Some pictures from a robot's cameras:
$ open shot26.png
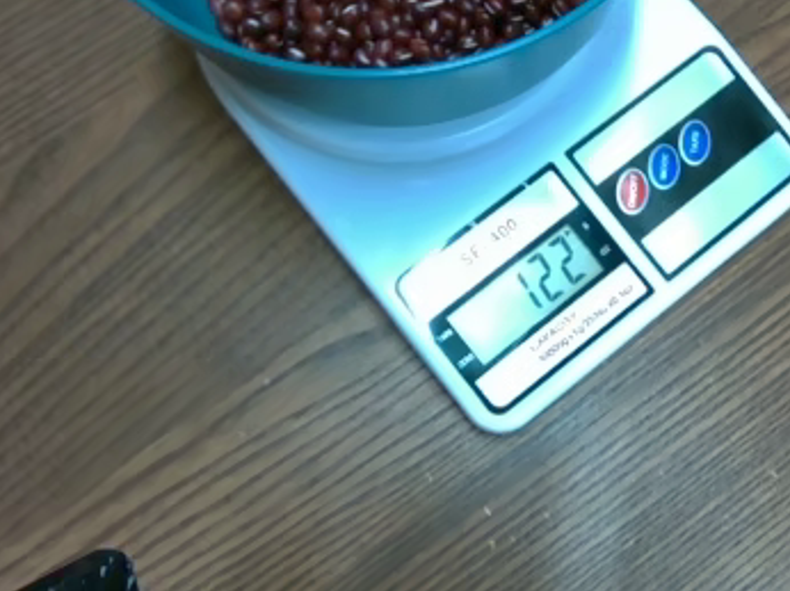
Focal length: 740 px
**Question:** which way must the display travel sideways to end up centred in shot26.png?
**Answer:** left

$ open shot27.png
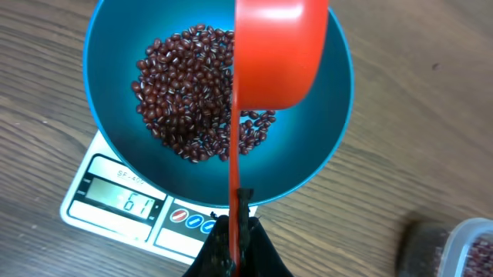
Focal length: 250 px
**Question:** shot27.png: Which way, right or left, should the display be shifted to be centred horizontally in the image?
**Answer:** right

